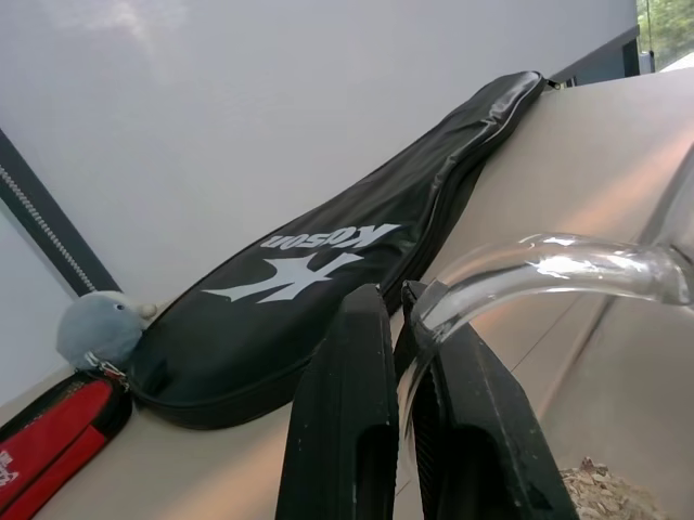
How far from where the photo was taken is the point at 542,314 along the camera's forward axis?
237 mm

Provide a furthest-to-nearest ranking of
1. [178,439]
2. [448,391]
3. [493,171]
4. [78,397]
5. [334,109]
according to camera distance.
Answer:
1. [334,109]
2. [493,171]
3. [78,397]
4. [178,439]
5. [448,391]

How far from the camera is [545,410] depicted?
18.1cm

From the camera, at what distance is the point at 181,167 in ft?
2.191

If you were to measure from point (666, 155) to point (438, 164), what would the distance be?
0.180 meters

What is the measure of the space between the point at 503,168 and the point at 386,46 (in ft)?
1.665

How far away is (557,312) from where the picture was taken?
0.765ft

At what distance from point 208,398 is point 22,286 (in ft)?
1.654

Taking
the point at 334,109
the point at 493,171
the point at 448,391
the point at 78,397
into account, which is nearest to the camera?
the point at 448,391

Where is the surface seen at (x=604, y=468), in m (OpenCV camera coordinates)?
(0.091, 0.074, 0.151)

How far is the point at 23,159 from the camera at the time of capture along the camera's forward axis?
561 millimetres

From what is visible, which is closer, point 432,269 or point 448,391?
point 448,391

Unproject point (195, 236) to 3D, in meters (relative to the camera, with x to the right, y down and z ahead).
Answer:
(-0.245, -0.040, 0.685)

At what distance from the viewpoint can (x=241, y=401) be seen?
25.1 cm

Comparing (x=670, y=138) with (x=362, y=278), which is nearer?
(x=362, y=278)

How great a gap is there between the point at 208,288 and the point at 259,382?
6.82 inches

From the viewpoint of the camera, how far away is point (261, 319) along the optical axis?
30.4 cm

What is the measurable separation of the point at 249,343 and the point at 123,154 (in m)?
0.481

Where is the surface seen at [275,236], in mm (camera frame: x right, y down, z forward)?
(-76, -26, 450)

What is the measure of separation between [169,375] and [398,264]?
17.5cm

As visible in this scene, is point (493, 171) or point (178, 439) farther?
point (493, 171)

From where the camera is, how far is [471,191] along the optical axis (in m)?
0.422

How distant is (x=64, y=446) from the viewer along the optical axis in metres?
0.275
